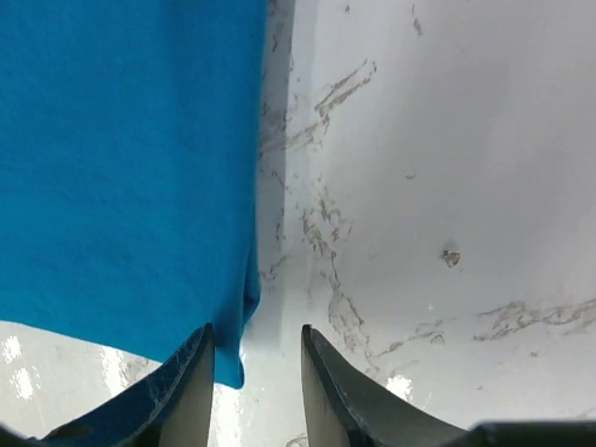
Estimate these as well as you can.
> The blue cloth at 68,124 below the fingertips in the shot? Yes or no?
no
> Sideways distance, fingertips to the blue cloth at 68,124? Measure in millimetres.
59 millimetres left
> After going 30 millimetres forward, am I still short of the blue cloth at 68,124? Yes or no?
yes
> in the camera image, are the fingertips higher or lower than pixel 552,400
higher
